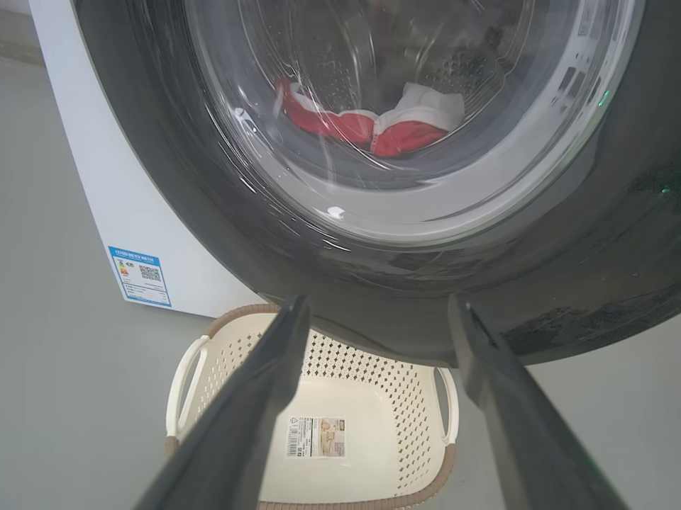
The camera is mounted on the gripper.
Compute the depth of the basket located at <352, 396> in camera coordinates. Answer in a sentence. From the viewpoint of this photo, the basket located at <352, 396> is 0.540m away.
